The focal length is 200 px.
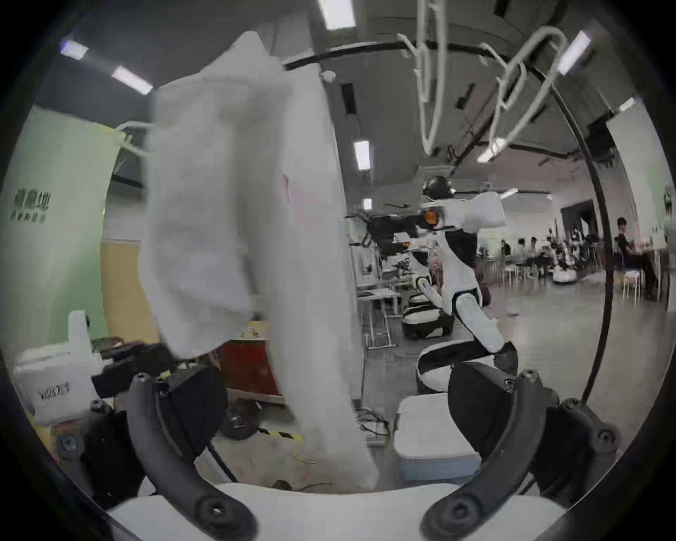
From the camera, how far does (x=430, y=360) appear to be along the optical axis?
128.8 cm

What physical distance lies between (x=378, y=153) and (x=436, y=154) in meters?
1.71

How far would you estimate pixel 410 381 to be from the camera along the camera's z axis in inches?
58.06

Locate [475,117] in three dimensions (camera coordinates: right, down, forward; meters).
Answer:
(3.342, -3.716, 3.122)

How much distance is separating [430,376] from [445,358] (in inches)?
11.16

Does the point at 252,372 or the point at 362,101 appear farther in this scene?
the point at 362,101

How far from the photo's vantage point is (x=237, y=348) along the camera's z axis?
3.603 feet

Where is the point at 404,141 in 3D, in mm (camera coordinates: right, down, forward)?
(1769, -3433, 4386)

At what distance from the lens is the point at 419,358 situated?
1.34 meters

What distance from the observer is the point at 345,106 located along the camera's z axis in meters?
3.37

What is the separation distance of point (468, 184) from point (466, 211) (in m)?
6.52

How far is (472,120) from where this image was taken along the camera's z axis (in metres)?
3.23

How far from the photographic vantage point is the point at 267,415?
1.25m

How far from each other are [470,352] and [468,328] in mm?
252

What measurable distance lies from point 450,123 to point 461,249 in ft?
15.61

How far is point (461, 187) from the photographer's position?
5304 millimetres

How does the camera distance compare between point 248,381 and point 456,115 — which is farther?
point 456,115

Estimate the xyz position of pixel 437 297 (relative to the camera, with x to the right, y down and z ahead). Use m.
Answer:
(1.271, 0.338, 2.349)

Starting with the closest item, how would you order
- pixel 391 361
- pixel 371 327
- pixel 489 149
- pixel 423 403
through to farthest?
pixel 423 403, pixel 391 361, pixel 371 327, pixel 489 149

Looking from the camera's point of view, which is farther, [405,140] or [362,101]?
[405,140]

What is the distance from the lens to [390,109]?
338.4cm

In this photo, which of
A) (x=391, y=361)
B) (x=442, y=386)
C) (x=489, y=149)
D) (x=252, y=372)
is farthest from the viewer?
(x=489, y=149)

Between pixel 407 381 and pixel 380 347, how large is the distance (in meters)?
0.84
